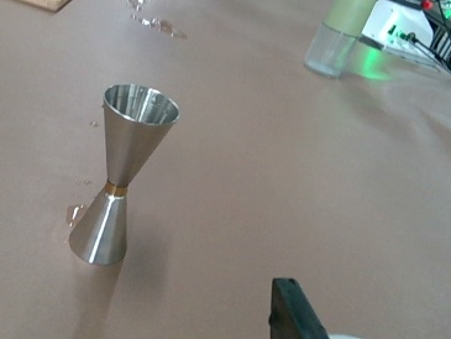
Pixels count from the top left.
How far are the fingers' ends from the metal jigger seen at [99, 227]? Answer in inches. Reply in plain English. 6.3 in in a straight line.
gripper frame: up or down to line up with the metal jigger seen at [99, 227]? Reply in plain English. It's down.
